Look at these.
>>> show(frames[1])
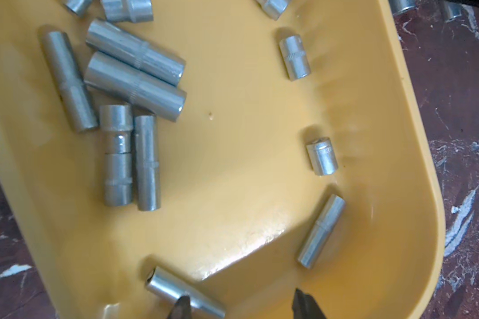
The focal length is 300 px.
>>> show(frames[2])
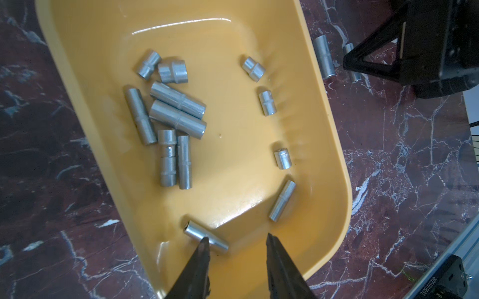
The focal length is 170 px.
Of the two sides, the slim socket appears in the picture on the left.
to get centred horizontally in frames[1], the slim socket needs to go right.
